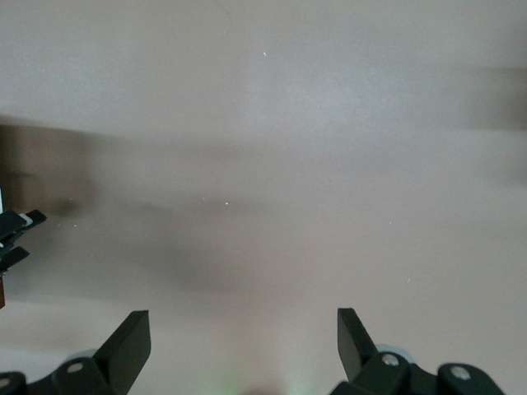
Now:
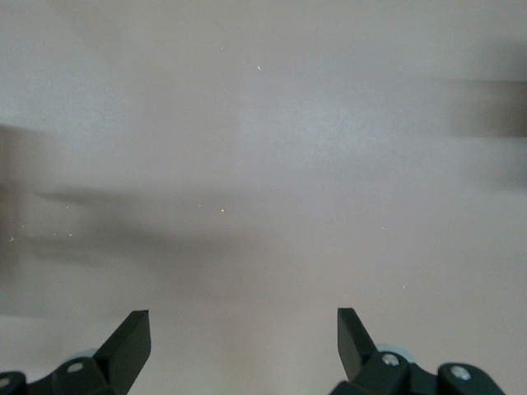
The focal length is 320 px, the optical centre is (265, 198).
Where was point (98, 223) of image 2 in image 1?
[102, 214]
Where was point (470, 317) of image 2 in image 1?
[474, 310]
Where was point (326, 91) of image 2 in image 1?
[336, 80]
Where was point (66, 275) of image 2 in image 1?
[73, 264]
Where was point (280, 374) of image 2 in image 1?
[283, 360]
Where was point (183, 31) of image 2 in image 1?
[183, 13]
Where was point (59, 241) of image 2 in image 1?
[65, 232]
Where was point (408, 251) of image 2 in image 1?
[415, 245]
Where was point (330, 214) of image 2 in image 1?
[337, 208]
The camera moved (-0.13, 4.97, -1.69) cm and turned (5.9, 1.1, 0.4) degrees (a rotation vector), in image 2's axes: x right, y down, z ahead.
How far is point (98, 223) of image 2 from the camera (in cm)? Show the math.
Match in image 1: (102, 214)
Lens distortion: small
Without the rotation = (102, 214) rotated by (-5.9, -1.1, -0.4) degrees = (93, 249)
Shift in y = 249 - 223 = 26 px
Pixels from centre = 249 - 198 = 51 px
Depth = (focal length * move down - pixels from centre * move ahead) / shift = (320 * 4.97 - 51 * (-1.69)) / 26 = (1590.4 - (-86.19)) / 26 = 1676.59 / 26 = 64.5 cm
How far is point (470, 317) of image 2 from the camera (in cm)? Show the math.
Match in image 1: (474, 310)
Lens distortion: small
Without the rotation = (474, 310) rotated by (-5.9, -1.1, -0.4) degrees = (475, 345)
Shift in y = 345 - 317 = 28 px
Pixels from centre = 345 - 198 = 147 px
Depth = (focal length * move down - pixels from centre * move ahead) / shift = (320 * 4.97 - 147 * (-1.69)) / 28 = (1590.4 - (-248.43)) / 28 = 1838.83 / 28 = 65.7 cm
